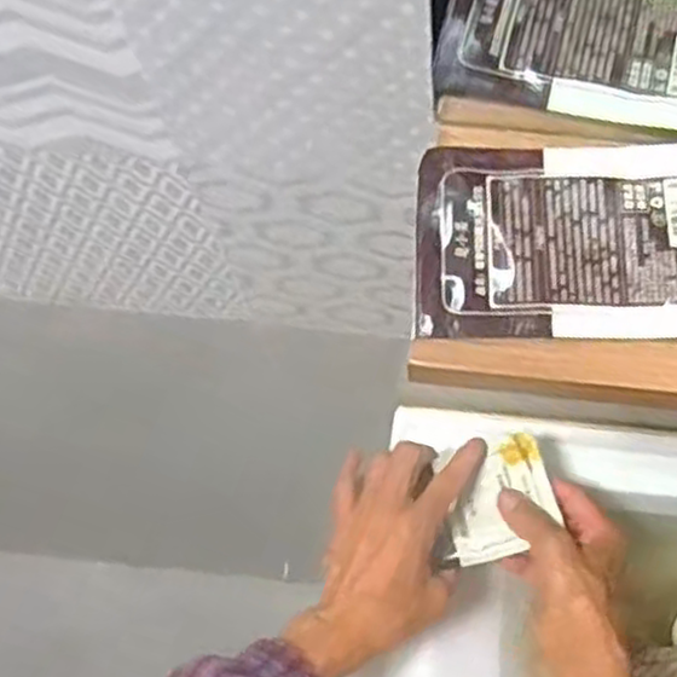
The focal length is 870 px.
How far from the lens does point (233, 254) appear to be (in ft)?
1.647

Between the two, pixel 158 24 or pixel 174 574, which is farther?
pixel 174 574

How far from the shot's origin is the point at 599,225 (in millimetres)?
316

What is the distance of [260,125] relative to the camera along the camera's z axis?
1.312 ft

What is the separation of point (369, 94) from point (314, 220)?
9.9 cm

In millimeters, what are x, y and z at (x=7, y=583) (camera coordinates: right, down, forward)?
(-575, 442, 1605)

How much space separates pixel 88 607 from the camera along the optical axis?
162.6 centimetres

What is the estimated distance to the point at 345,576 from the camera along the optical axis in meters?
0.496

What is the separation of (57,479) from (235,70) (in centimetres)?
139.0

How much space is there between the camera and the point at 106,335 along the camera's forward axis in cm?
163.0

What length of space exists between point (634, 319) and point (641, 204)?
47 mm

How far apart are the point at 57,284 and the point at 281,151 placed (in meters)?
0.211

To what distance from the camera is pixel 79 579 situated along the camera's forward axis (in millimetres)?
1632

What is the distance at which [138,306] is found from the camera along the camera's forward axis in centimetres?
56.3

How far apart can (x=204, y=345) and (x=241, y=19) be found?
1346mm

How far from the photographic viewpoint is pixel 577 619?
45.8 cm

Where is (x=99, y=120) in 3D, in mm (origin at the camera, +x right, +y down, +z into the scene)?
(-101, -93, 420)

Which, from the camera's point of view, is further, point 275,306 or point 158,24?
point 275,306

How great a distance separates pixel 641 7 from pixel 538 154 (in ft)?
0.263

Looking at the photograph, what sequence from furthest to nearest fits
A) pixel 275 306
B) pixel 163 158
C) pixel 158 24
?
pixel 275 306
pixel 163 158
pixel 158 24

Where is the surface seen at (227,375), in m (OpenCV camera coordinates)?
(-0.198, 0.077, 1.684)

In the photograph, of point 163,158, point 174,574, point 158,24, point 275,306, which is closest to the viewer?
point 158,24
